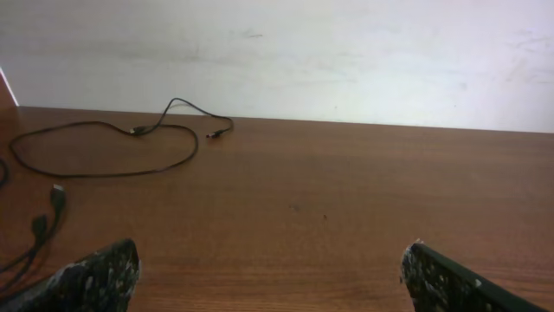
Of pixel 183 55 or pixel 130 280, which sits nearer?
pixel 130 280

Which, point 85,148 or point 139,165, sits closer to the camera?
point 139,165

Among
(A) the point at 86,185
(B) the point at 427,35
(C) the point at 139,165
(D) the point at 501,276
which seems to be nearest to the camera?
(D) the point at 501,276

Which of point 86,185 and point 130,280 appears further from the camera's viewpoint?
point 86,185

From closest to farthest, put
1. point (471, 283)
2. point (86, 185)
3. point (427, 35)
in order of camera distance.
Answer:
point (471, 283)
point (86, 185)
point (427, 35)

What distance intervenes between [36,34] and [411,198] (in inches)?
29.30

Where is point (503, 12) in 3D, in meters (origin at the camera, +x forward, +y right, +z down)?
(0.519, 0.420, -0.268)

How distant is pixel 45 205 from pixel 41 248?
0.077m

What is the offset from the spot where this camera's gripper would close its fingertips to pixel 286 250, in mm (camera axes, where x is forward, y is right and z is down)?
(217, 10, 70)

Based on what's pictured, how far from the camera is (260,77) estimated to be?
582mm

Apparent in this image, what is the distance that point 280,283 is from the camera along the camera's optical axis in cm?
27.6

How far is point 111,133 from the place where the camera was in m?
0.523

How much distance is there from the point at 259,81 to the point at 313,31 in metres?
0.145

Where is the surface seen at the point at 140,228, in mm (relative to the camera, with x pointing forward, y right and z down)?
(327, -161, 84)

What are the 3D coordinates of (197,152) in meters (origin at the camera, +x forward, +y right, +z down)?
(0.481, -0.138, -0.006)

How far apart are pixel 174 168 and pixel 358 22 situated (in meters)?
0.425

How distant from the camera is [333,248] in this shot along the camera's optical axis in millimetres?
319

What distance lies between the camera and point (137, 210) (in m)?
0.353

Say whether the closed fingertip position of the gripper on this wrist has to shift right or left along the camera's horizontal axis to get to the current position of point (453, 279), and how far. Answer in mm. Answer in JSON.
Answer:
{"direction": "right", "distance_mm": 47}

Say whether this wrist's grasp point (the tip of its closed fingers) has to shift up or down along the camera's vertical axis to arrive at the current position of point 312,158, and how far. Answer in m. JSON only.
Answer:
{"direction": "up", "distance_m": 0.031}

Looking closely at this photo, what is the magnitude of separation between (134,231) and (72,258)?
0.061 m

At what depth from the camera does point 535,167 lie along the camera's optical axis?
0.505 metres

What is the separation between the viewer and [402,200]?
400 millimetres

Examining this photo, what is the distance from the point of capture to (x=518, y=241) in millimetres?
345

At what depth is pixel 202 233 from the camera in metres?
0.326

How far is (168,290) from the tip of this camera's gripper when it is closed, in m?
0.217

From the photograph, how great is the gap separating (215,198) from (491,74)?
0.605 metres
